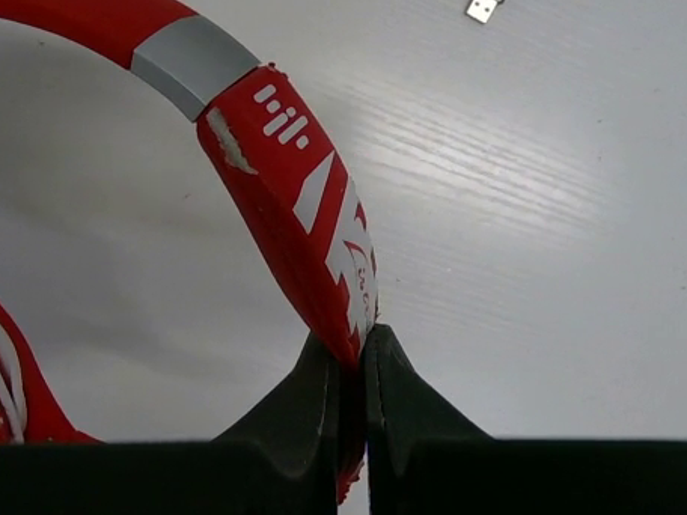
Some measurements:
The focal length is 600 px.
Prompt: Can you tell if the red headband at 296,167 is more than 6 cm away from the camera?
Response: yes

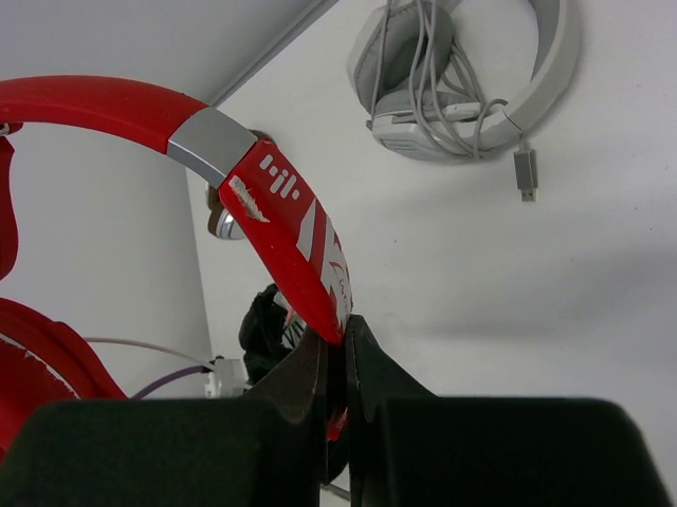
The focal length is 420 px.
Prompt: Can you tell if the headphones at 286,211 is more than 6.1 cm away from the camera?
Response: yes

